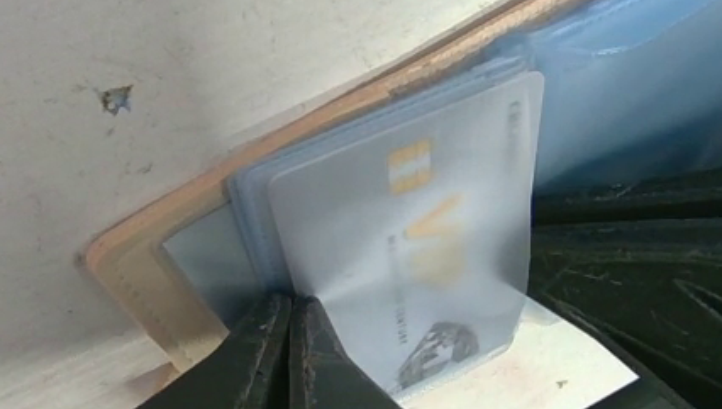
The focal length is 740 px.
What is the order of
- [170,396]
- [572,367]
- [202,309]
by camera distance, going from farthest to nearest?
[572,367] → [202,309] → [170,396]

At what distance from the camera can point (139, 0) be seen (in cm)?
9.7

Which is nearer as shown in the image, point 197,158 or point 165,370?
point 197,158

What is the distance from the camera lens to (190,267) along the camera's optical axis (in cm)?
13.3

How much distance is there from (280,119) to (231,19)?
0.84 inches

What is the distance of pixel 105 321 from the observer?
132 millimetres

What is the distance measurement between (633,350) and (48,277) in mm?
123

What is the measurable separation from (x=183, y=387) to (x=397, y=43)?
0.067m

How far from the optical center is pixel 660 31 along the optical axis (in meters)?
0.149

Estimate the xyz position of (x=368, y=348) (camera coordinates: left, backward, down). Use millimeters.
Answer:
(-2, -169, 33)

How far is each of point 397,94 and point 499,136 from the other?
24mm

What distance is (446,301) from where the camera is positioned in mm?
169

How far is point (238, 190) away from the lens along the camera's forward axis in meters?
0.126

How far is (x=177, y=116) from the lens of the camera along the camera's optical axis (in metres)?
0.112

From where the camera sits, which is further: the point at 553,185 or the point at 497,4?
the point at 553,185

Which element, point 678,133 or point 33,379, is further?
point 678,133

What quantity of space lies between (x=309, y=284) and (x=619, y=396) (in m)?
0.214

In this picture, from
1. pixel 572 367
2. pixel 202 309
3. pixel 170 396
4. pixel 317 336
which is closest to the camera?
pixel 170 396

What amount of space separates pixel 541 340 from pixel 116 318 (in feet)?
0.483

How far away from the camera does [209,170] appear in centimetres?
12.2

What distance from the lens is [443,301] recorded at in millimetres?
169

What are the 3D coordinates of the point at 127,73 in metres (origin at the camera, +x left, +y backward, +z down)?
(0.033, -0.103, -0.018)

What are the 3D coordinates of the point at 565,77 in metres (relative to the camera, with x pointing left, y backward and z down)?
(-0.039, -0.145, -0.024)
